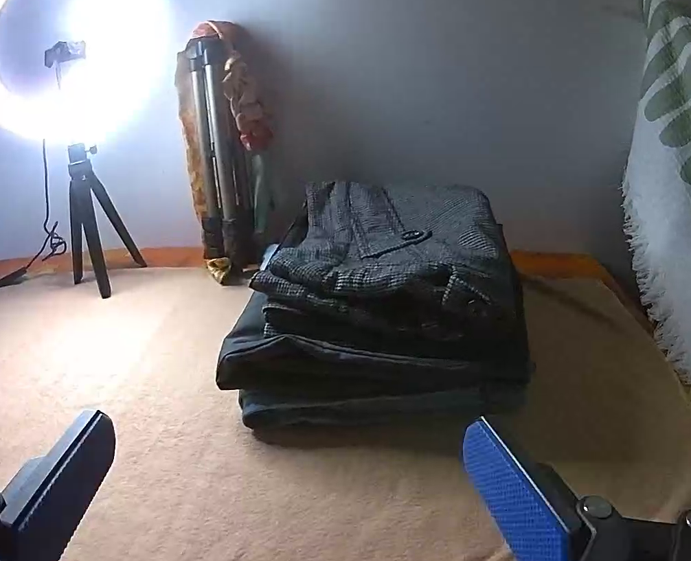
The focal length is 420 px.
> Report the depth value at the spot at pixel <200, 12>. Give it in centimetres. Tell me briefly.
Looks like 44.6 centimetres.
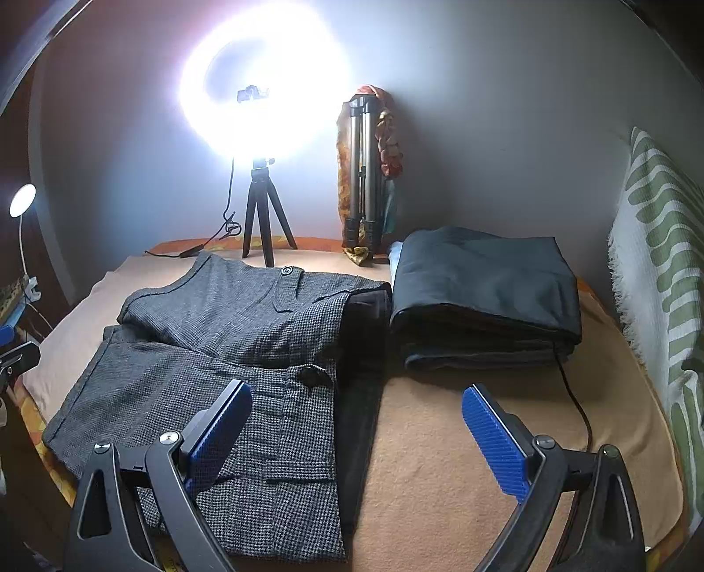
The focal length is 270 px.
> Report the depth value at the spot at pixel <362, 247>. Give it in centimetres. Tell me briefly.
Looks like 49.4 centimetres.
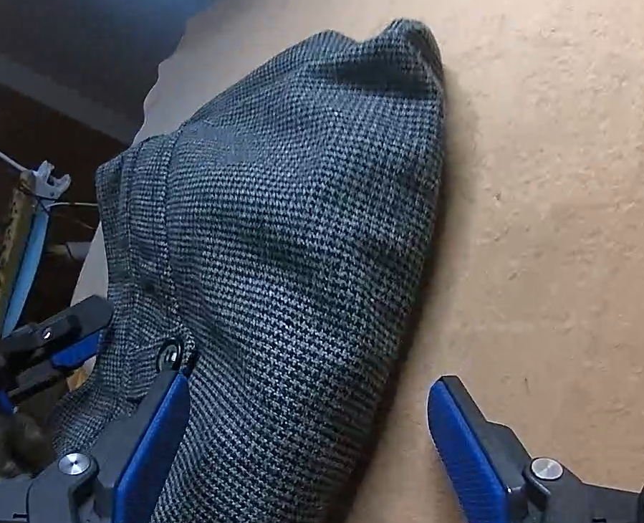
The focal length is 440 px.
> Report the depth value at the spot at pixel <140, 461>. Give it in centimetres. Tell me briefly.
Looks like 7.9 centimetres.
